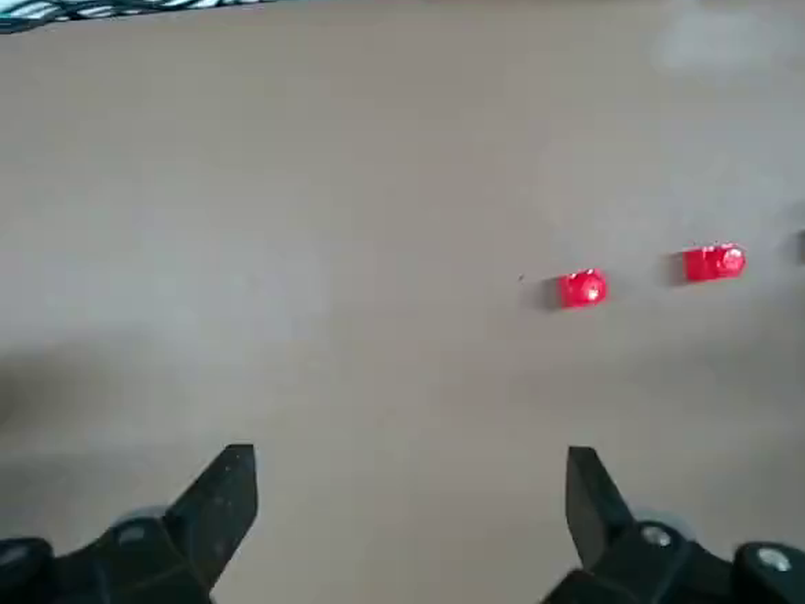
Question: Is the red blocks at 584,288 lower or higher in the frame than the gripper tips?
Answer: higher

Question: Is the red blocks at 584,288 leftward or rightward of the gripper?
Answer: right

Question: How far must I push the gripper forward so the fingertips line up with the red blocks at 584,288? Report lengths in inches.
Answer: 12.8

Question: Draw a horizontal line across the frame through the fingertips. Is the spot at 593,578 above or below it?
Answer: below

